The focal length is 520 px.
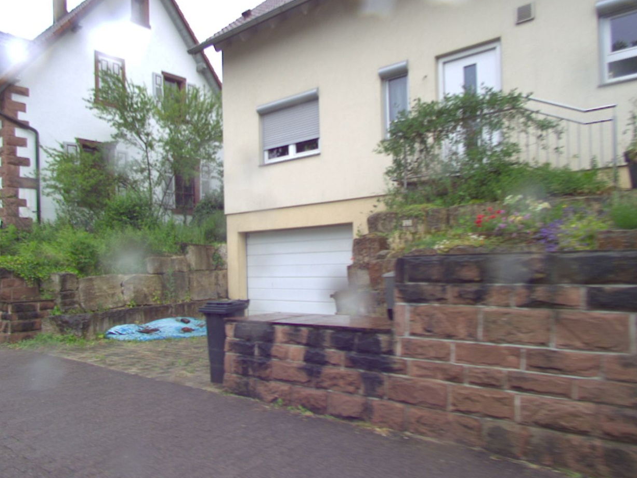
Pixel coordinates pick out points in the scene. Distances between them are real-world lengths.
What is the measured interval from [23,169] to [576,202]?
13874mm

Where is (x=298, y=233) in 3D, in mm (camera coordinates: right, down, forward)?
(-467, -119, 11532)

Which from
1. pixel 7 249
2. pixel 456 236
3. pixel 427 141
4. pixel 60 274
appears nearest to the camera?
pixel 456 236

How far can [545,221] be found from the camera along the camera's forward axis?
600cm

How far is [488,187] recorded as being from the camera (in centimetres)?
746

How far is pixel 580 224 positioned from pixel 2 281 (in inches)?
374

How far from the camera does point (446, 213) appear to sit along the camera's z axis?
7326 mm

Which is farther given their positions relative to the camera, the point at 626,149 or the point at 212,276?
the point at 212,276

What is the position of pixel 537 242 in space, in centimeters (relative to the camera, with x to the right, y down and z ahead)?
(233, 4, 588)

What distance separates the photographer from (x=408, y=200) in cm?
841

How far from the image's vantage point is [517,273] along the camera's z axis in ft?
12.7

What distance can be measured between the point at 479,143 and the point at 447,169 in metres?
0.55

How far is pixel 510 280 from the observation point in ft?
12.9

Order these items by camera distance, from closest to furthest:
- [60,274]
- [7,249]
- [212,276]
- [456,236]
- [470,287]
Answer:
[470,287]
[456,236]
[60,274]
[7,249]
[212,276]

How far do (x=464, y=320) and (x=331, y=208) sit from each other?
6781 millimetres

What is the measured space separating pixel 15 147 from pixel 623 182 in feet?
46.8

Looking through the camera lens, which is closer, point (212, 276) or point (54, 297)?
point (54, 297)

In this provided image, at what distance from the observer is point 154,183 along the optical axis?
1585 centimetres

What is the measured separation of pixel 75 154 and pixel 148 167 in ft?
7.28

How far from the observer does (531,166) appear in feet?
25.9

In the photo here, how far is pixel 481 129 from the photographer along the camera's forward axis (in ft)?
25.4

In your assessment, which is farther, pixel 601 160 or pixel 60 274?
pixel 60 274

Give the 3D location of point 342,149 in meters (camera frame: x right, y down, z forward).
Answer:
(0.45, -1.73, 10.50)
